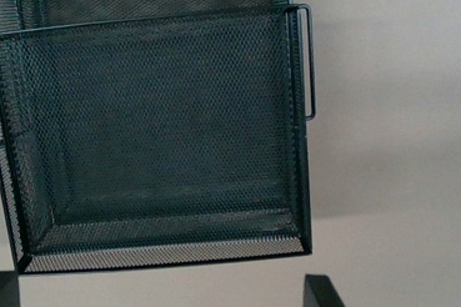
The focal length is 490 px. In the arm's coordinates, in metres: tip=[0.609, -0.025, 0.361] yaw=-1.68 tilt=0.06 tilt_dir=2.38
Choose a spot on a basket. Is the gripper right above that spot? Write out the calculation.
Basket: at (149, 134)
Spot straight below the gripper: (197, 111)
Offset right in the picture ≈ -0.052 m
Offset up in the picture ≈ -0.025 m
Picture right, in the arm's axes = (cos(yaw), sin(yaw)) = (cos(-1.68), sin(-1.68)) = (-0.109, -0.994)
Picture up, in the arm's axes = (-sin(yaw), cos(yaw)) = (0.994, -0.109)
Move = offset right × picture right + offset up × picture up = -0.052 × (-0.109, -0.994) + (-0.025) × (0.994, -0.109) = (-0.019, 0.054) m
New position = tip + move = (0.609, -0.025) + (-0.019, 0.054) = (0.590, 0.029) m
Distance to move = √((-0.019)² + 0.054²) = 0.057 m
Lined up (within 0.02 m)? 0.057 ≥ 0.02, so no
